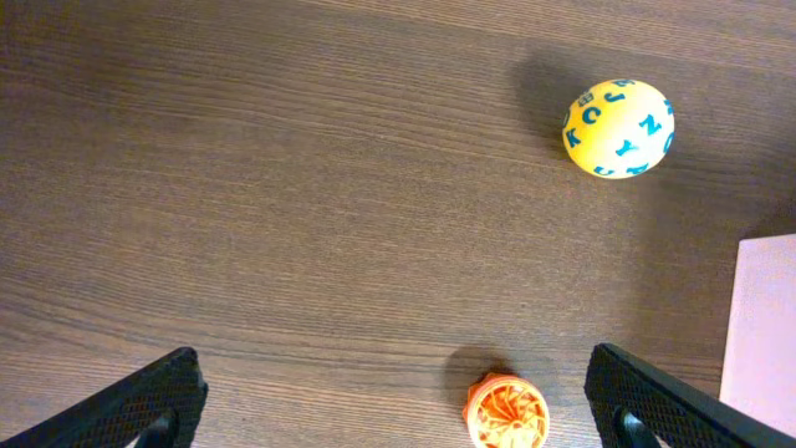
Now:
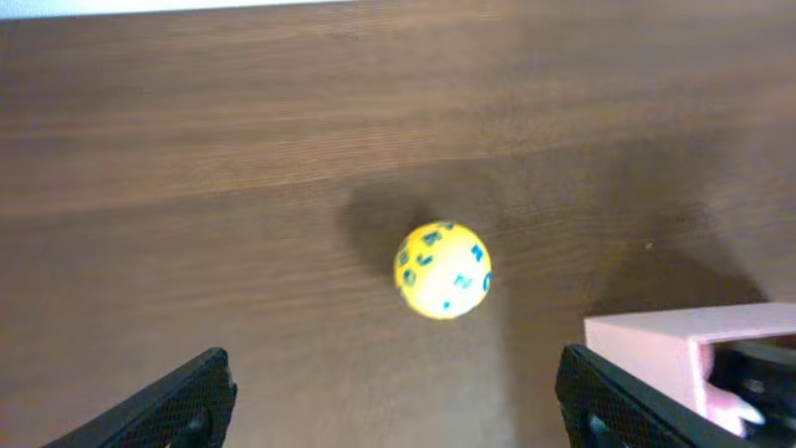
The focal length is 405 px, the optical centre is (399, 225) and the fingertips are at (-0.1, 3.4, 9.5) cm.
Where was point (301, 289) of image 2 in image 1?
[461, 124]
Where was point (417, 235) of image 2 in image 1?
[606, 81]
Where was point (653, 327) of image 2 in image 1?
out of view
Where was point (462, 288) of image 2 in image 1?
[647, 132]
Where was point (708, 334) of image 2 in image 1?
out of view
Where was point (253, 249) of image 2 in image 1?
[423, 75]
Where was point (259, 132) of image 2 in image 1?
out of view
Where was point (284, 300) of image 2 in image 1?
[443, 129]
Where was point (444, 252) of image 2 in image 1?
[638, 93]
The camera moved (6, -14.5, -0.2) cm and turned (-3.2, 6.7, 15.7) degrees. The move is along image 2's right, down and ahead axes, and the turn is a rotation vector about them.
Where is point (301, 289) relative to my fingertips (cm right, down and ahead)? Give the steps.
Same point in image 1: (461, 124)
Lens distortion: small
Corrected for the turn = (461, 124) rotated by (3.2, -6.7, -15.7) degrees = (381, 94)
Parallax in y = 94 - 289 = -195 px
Pixels from centre = 94 - 225 = -131 px
Depth = (focal length * move down - pixels from centre * move ahead) / parallax = (405 * (-14.5) - (-131) * (-0.2)) / (-195) = (-5872.5 - 26.2) / (-195) = -5898.7 / (-195) = 30.2 cm
Right of the camera = (x - centre x) * depth / focal length = (301 - 399) * 30.2 / 405 = -7.3 cm
Down from the camera = (y - centre y) * depth / focal length = (289 - 225) * 30.2 / 405 = 4.8 cm
Offset = (right, down, depth) - fingertips = (-7.3, 4.8, 30.2) - (-0.1, 3.4, 9.5) = (-7.2, 1.4, 20.7) cm
Is that point where the fingertips would close? no
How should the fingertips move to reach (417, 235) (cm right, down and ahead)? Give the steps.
Same point in image 1: (606, 81)
Lens distortion: small
Corrected for the turn = (606, 81) rotated by (3.2, -6.7, -15.7) degrees = (506, 19)
Parallax in y = 19 - 235 = -216 px
Pixels from centre = 19 - 225 = -206 px
Depth = (focal length * move down - pixels from centre * move ahead) / parallax = (405 * (-14.5) - (-206) * (-0.2)) / (-216) = (-5872.5 - 41.2) / (-216) = -5913.7 / (-216) = 27.4 cm
Right of the camera = (x - centre x) * depth / focal length = (417 - 399) * 27.4 / 405 = 1.2 cm
Down from the camera = (y - centre y) * depth / focal length = (235 - 225) * 27.4 / 405 = 0.7 cm
Offset = (right, down, depth) - fingertips = (1.2, 0.7, 27.4) - (-0.1, 3.4, 9.5) = (1.3, -2.7, 17.9) cm
Is that point where the fingertips would close? no
